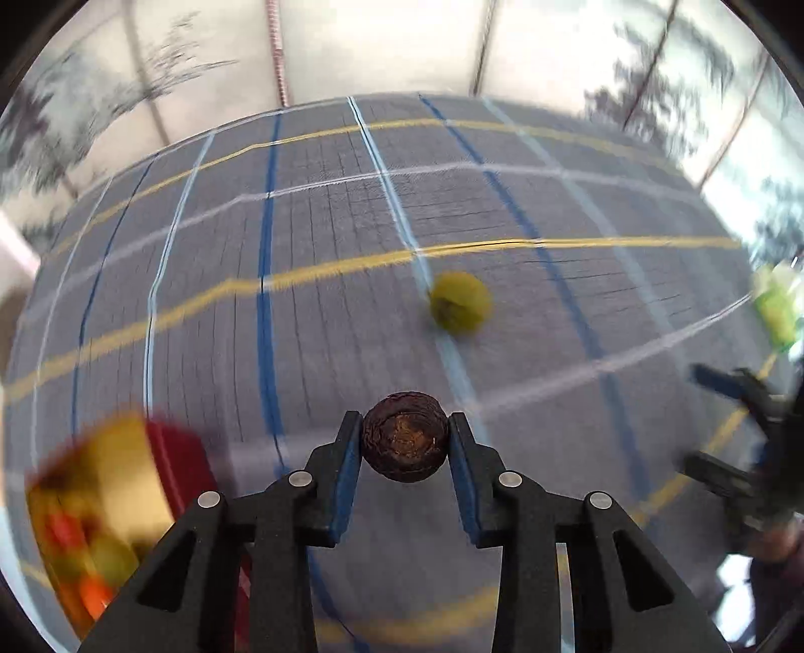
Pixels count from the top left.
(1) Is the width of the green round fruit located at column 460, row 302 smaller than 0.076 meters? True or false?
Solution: true
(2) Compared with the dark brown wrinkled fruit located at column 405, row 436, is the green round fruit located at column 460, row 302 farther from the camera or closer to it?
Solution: farther
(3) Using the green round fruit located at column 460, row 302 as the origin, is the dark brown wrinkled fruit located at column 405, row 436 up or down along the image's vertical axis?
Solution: down
